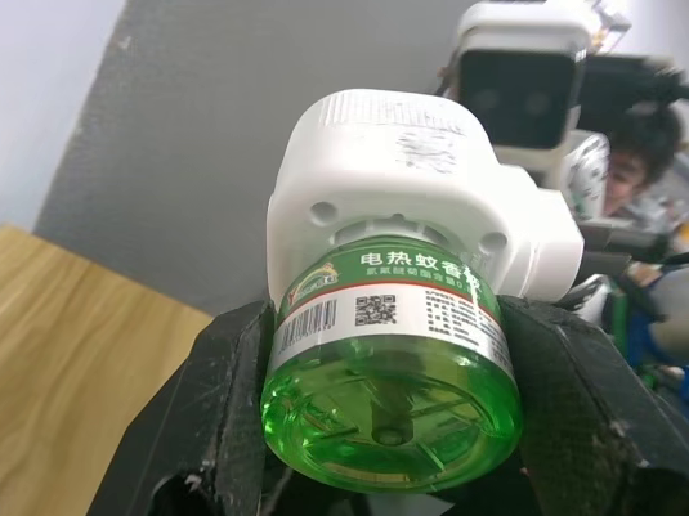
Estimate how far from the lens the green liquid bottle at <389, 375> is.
Approx. 73 mm.
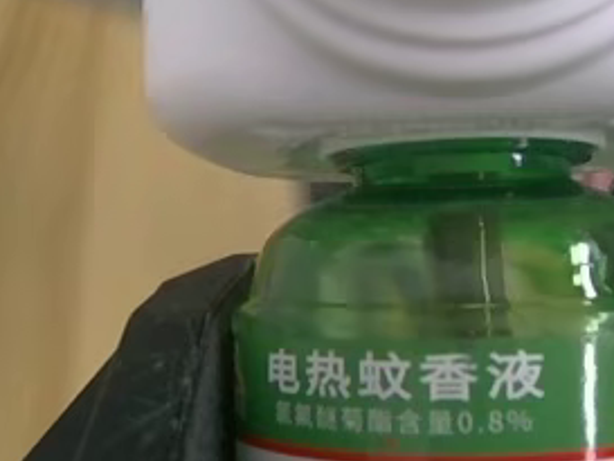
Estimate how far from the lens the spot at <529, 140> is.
Approx. 74 mm.
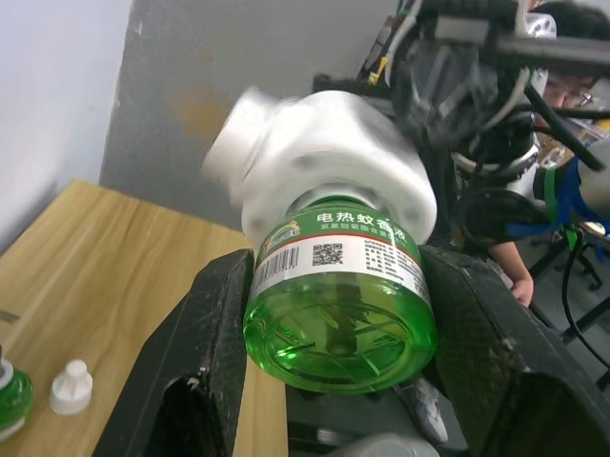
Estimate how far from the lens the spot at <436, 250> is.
Approx. 86 mm.
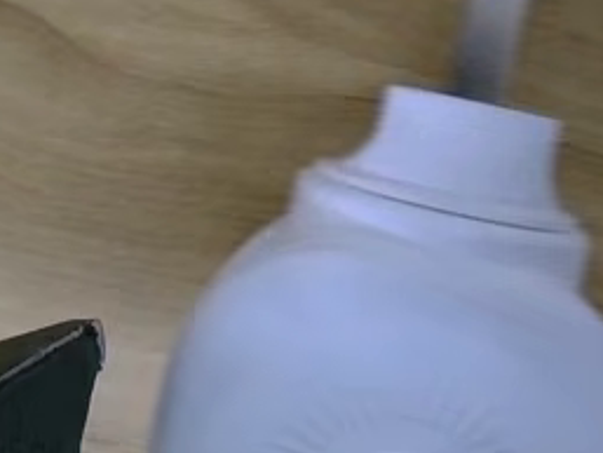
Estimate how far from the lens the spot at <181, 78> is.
Approx. 133 mm.
